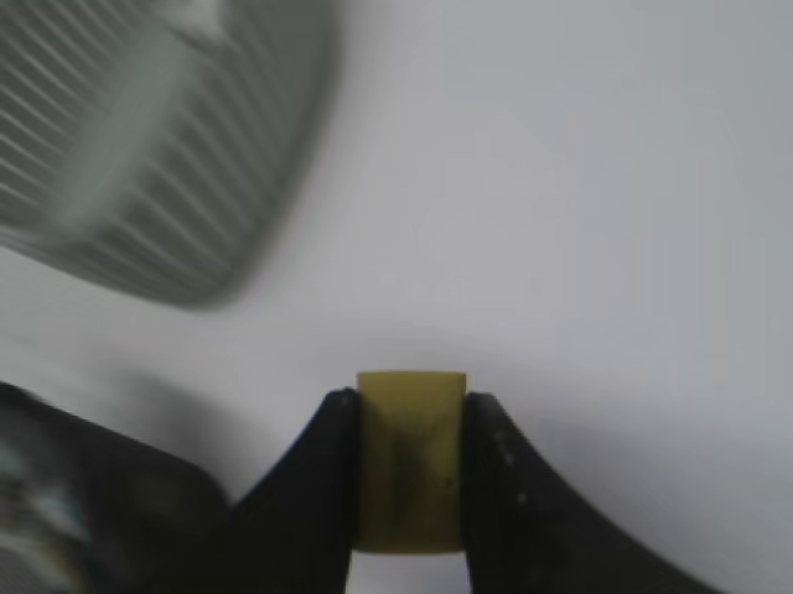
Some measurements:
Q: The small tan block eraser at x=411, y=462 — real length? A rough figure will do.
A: My estimate is 32 mm.
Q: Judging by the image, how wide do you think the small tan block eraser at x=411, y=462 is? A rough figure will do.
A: Around 18 mm, I'd say.
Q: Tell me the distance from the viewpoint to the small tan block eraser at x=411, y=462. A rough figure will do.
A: I'd say 109 mm.
